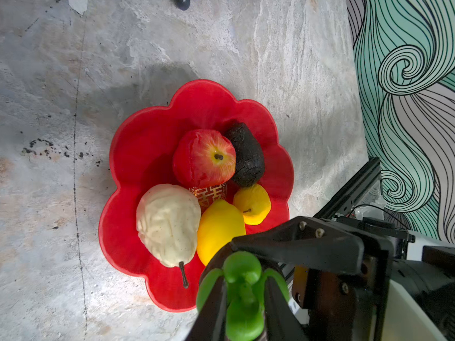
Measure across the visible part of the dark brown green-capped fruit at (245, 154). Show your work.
Real size ~ 8.0 cm
Edge pixels: (239, 123), (251, 185)
Size in the image = sqrt((251 - 239)**2 + (185 - 123)**2) = 63 px
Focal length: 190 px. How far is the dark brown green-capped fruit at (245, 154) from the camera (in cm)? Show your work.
Depth = focal length * real size / size in the image = 190 * 8.0 / 63 = 24.1 cm
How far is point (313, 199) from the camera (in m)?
0.43
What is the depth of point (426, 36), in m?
0.45
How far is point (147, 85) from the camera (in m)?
0.23
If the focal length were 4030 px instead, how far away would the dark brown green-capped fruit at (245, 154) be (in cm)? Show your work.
Depth = focal length * real size / size in the image = 4030 * 8.0 / 63 = 511.7 cm
